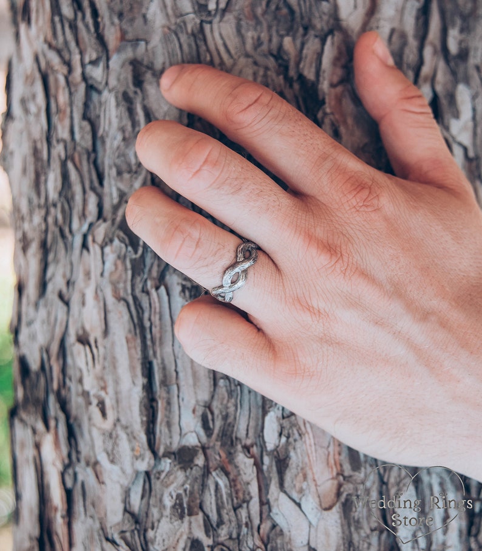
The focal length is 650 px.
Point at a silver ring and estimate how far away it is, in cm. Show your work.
Position in the image: (235, 271)
Endpoints: (219, 300), (254, 243)
Span in pixels = sqrt((254 - 219)^2 + (300 - 243)^2) = 67 px
Real span: about 2.1 cm
Distance from the camera = focal length * real span / span in pixels = 650 * 2.1 / 67 = 20.4 cm
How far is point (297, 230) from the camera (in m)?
0.204
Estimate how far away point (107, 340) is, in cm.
22.8
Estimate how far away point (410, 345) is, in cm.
21.1
